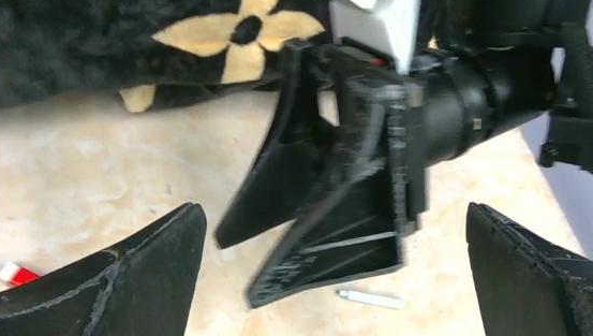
From the lens, the spot at <418, 93> is about 0.191 metres away.
Measured from the camera, the spot at <377, 107> is 0.185 metres away.
A string stretched from the spot at <380, 163> to the spot at <53, 107> would measure 0.324 metres.
When the spot at <380, 163> and the spot at <568, 256> are compared by camera distance, the farther is the spot at <380, 163>.
The vector from the spot at <418, 93> to the spot at <377, 107> has a length of 0.021 metres.
From the viewpoint of this photo, the spot at <53, 107> is 0.410 metres away.
